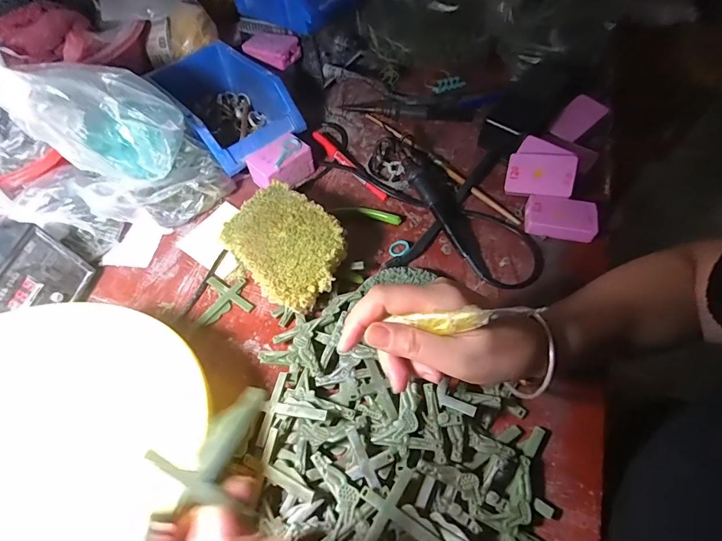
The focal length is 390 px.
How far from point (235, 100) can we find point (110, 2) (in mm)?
185

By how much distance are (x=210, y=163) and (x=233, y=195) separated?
47mm

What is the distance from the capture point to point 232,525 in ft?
0.562

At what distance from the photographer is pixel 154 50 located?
1.838 feet

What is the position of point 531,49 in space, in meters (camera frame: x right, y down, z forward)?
(0.233, -0.303, 0.537)

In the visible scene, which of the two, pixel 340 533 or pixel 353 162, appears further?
pixel 353 162

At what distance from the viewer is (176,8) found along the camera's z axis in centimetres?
52.6

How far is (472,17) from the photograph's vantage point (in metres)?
0.520

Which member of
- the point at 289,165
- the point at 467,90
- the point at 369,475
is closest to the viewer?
the point at 369,475

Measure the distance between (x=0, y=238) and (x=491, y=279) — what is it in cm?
45.1

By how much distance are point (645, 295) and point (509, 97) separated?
306 mm

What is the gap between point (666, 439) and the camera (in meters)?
0.334

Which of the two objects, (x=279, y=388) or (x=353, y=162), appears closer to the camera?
(x=279, y=388)

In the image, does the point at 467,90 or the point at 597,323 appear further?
the point at 467,90

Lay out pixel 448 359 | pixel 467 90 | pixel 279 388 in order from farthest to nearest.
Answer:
pixel 467 90 > pixel 279 388 > pixel 448 359

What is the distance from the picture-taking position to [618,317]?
309 mm

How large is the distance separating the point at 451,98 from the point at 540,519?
51.0cm

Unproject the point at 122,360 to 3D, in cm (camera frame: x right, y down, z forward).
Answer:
(-18.5, 6.9, 30.3)

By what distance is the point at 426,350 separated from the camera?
9.67 inches

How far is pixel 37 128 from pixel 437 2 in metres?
0.475

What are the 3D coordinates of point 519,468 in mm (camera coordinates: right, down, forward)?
(119, 148, 293)

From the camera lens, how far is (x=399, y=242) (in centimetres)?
42.7

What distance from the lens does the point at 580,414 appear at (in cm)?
32.2
